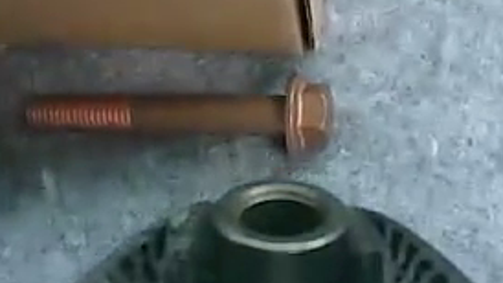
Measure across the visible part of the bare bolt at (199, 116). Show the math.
Real span ≈ 7.3 cm
Edges: (26, 116), (331, 116)
Apparent span = 331 − 26 = 305 px
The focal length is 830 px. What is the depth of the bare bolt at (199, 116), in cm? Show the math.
Depth = focal length × real span ÷ apparent span = 830 × 7.3 ÷ 305 = 19.9 cm
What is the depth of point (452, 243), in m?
0.195
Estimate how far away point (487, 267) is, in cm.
19.2
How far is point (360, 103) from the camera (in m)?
0.210
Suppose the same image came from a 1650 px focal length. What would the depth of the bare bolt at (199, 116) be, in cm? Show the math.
Depth = focal length × real span ÷ apparent span = 1650 × 7.3 ÷ 305 = 39.5 cm
